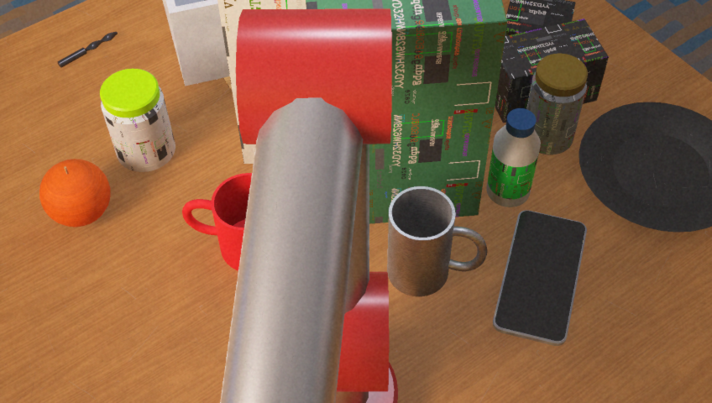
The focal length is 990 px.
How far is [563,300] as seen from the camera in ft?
3.368

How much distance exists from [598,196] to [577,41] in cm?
19.2

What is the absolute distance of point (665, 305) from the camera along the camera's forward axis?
1032 millimetres

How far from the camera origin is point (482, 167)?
1.033 meters

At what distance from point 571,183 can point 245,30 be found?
0.542 metres

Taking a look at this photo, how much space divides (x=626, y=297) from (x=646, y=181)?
0.158 m

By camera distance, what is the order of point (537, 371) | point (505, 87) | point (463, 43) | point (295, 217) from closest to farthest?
point (295, 217) < point (463, 43) < point (537, 371) < point (505, 87)

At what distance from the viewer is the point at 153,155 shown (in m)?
1.121

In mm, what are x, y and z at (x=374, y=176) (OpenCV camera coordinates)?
(20, -26, 1029)

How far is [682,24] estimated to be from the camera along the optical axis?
2.628 m

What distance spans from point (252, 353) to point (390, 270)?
39.8 centimetres

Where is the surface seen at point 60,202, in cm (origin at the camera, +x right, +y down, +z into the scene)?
(-31.5, 0.1, 104.9)

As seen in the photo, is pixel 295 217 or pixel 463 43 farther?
pixel 463 43

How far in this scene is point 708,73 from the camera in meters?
2.521

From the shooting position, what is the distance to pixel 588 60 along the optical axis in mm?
1139

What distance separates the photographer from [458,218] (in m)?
1.101

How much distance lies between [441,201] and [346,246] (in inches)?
12.53

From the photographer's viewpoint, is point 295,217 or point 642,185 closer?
point 295,217

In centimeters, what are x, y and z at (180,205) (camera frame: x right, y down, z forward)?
(-19.8, 0.4, 111.6)

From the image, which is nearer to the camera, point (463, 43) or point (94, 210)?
point (463, 43)

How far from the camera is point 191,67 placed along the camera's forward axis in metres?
1.203

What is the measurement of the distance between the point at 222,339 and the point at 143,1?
1.748ft

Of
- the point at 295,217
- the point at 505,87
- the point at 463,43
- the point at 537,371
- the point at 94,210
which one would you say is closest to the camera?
the point at 295,217
